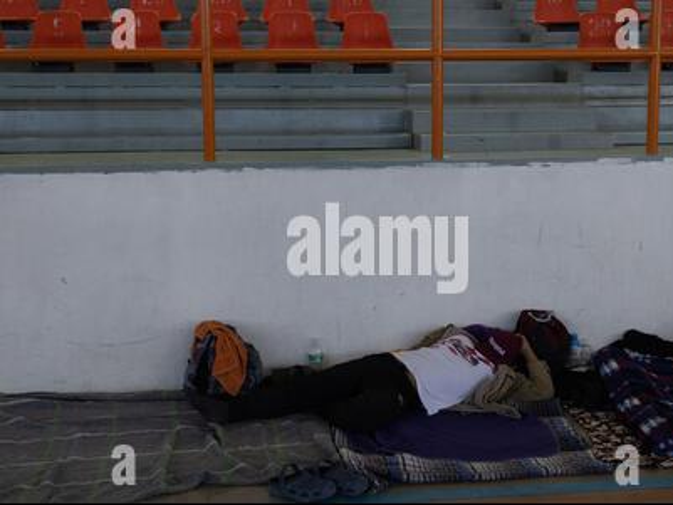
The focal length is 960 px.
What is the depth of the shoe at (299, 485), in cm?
322.1
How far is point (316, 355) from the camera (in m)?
4.195
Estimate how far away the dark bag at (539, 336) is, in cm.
415.6
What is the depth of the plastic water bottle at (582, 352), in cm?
430.1
